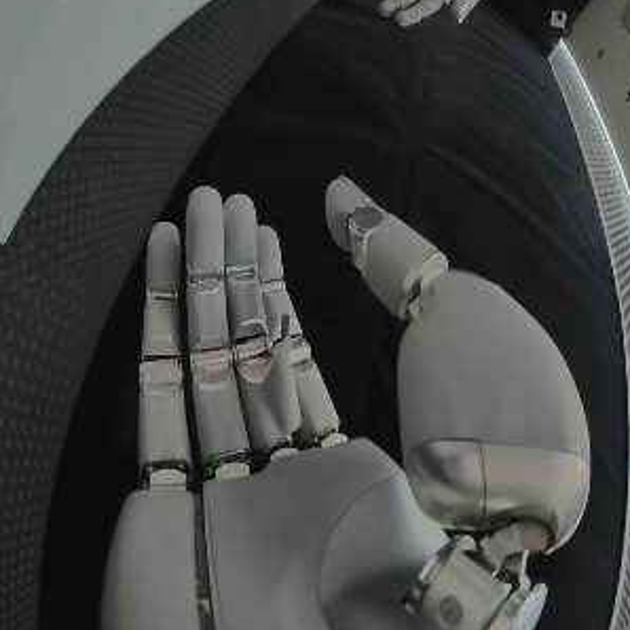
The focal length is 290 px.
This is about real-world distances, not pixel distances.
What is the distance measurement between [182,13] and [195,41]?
0.133ft

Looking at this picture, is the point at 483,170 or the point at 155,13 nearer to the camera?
the point at 155,13

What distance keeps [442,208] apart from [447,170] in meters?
0.142

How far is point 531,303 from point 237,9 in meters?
0.975

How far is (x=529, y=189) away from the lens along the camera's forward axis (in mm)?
888

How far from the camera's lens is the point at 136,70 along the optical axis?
0.158 metres

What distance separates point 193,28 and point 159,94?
0.058 meters

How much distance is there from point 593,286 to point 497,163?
0.630 metres

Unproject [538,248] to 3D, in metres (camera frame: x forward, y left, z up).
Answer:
(0.811, -0.808, 0.178)

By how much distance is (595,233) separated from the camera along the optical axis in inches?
37.19

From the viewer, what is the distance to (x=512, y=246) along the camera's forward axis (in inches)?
30.90

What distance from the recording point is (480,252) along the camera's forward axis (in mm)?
750

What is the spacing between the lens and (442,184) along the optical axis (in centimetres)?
78.7

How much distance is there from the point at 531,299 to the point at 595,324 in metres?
0.442

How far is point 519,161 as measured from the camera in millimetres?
920

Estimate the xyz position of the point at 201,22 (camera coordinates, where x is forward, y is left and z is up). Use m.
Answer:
(0.196, 0.113, 0.213)

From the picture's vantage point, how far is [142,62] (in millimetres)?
159

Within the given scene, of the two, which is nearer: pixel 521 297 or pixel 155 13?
pixel 155 13

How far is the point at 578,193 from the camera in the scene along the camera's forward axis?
988 millimetres

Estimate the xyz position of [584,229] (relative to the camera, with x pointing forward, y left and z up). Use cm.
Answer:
(92.3, -127.1, 29.4)
